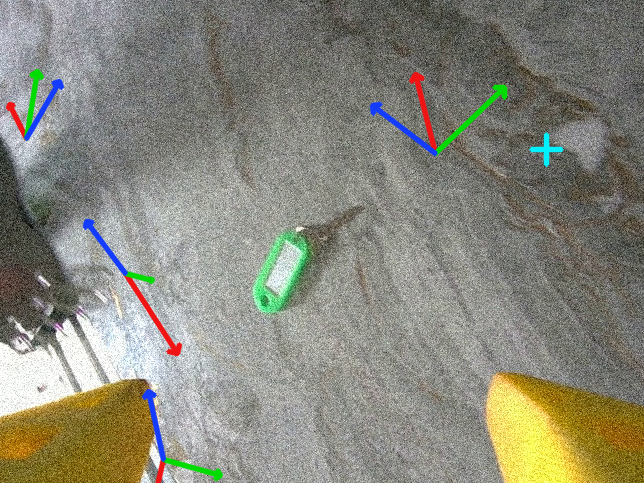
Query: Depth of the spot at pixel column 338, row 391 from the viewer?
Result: 21.6 cm
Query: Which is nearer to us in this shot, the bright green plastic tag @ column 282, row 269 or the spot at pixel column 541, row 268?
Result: The spot at pixel column 541, row 268
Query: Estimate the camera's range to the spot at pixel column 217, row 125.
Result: 25.7 cm
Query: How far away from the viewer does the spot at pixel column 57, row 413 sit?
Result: 7.4 cm
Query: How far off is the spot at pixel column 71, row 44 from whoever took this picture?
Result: 32.6 cm
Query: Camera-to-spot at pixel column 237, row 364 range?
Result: 24.4 cm
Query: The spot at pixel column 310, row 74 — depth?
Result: 22.9 cm
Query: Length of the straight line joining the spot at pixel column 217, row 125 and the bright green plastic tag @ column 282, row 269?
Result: 10.0 cm
